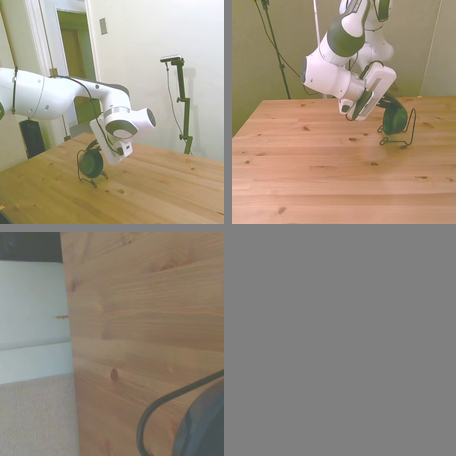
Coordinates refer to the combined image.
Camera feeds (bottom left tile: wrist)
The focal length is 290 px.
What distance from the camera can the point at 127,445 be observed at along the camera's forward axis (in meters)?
0.47

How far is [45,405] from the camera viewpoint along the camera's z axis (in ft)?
2.09

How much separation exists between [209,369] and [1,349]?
1.95 m

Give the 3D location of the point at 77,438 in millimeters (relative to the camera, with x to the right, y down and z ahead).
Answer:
(-80, 222, 674)

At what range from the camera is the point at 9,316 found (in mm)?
2067

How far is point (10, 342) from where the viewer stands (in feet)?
6.79

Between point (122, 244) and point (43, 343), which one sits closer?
point (122, 244)

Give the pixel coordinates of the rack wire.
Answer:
[164, 399]

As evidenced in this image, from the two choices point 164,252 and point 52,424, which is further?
point 52,424

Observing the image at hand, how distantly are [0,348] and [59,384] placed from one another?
60.32 inches

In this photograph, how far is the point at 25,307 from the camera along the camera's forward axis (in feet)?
6.97

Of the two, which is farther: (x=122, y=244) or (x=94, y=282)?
(x=94, y=282)

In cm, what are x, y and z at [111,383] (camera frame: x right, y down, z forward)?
(0.0, 6.8, 48.7)

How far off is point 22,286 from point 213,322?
202.1cm

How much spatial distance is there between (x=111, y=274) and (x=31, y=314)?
5.918ft

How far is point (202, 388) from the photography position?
12.14 inches

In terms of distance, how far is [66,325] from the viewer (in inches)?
89.74

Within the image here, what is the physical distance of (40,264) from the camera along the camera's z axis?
2.19m
